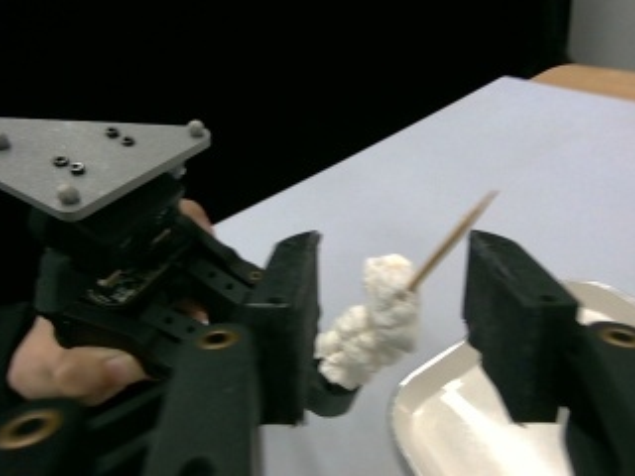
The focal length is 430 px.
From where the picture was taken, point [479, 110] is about 511 mm away.
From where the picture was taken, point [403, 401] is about 235 mm away.
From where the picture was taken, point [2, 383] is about 224 mm away.
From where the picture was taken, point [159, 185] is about 177 mm away.
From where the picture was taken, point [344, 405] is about 172 mm away.
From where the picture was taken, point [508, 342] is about 76 mm away.
